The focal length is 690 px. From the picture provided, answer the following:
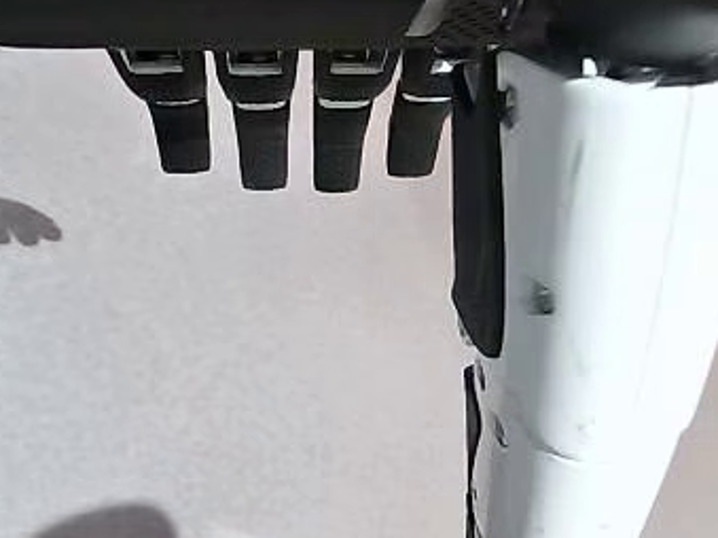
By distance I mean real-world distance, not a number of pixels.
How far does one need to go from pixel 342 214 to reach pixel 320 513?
339 mm

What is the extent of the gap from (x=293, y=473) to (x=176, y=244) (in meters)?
0.275

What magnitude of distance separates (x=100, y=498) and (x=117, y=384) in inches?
3.86

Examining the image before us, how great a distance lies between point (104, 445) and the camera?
0.609 meters

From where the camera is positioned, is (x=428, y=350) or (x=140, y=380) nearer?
(x=140, y=380)

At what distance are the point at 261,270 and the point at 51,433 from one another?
0.264 m

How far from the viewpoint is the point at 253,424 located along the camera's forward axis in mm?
719

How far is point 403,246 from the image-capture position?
90.7cm

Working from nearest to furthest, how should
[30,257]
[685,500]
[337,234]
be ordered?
[30,257]
[337,234]
[685,500]

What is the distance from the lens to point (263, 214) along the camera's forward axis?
0.753 meters

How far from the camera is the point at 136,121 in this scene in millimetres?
657

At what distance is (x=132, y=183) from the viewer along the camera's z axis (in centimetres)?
64.5

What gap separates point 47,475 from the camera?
57.7 cm

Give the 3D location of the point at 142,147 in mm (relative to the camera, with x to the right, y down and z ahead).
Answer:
(-211, -119, 657)

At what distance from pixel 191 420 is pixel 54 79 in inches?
13.63

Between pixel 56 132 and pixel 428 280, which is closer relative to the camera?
pixel 56 132

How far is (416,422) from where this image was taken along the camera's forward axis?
881 mm

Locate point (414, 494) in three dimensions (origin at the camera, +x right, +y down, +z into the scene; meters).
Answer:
(0.066, 0.273, 0.863)

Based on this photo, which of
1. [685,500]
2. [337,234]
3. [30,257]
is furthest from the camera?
[685,500]

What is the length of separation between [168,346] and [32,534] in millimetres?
191

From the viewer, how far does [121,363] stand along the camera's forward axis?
0.625m

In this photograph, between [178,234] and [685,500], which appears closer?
[178,234]

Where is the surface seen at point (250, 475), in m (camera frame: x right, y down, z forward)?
(-0.110, 0.210, 0.711)
